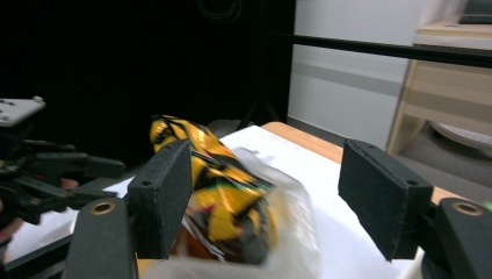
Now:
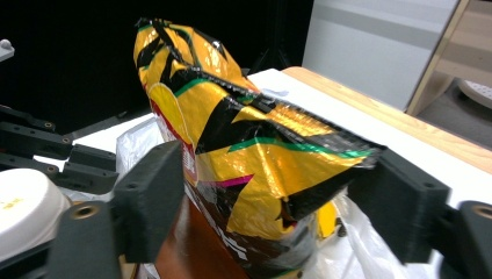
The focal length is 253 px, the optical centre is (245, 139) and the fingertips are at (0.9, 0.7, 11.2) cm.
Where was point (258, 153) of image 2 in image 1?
[219, 192]
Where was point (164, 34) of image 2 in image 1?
[169, 127]
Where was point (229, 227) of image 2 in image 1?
[210, 236]
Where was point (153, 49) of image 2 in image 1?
[163, 133]
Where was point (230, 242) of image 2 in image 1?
[213, 249]
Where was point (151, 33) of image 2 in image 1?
[162, 125]
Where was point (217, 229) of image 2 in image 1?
[205, 242]
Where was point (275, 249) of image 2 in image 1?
[238, 247]
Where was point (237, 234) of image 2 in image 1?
[215, 240]
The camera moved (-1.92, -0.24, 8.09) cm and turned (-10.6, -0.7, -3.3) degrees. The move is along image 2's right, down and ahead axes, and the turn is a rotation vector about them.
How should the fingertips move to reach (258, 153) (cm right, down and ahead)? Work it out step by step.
Match in image 1: (219, 192)
Lens distortion: small
With the camera's turn undone = (219, 192) rotated by (10.6, 0.7, 3.3) degrees = (221, 143)
Shift in x = 221 − 258 = -37 px
Pixels from centre = 221 − 245 = -24 px
Depth = (focal length × move right − pixels from centre × move ahead) / shift = (253 × (-1.92) − (-24) × 8.09) / (-37) = (-485.76 − (-194.16)) / (-37) = -291.6 / (-37) = 7.9 cm
Right of the camera = (x − centre x) × depth / focal length = (258 − 245) × 7.9 / 253 = 0.4 cm
Down from the camera = (y − centre y) × depth / focal length = (153 − 139) × 7.9 / 253 = 0.4 cm
Offset = (right, down, depth) − fingertips = (0.4, 0.4, 7.9) − (0.9, 0.7, 11.2) = (-0.5, -0.3, -3.3) cm
Is that point where the fingertips would close? maybe
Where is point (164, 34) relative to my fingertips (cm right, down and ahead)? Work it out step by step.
Match in image 1: (169, 127)
Lens distortion: small
With the camera's turn undone = (169, 127) rotated by (10.6, 0.7, 3.3) degrees = (172, 75)
Shift in y = 75 − 34 = 41 px
Pixels from centre = 75 − 139 = -64 px
Depth = (focal length × move down − pixels from centre × move ahead) / shift = (253 × (-0.24) − (-64) × 8.09) / 41 = (-60.72 − (-517.76)) / 41 = 457.04 / 41 = 11.1 cm
Right of the camera = (x − centre x) × depth / focal length = (164 − 245) × 11.1 / 253 = -3.6 cm
Down from the camera = (y − centre y) × depth / focal length = (34 − 139) × 11.1 / 253 = -4.6 cm
Offset = (right, down, depth) − fingertips = (-3.6, -4.6, 11.1) − (0.9, 0.7, 11.2) = (-4.5, -5.3, -0.1) cm
Is that point where the fingertips would close? no
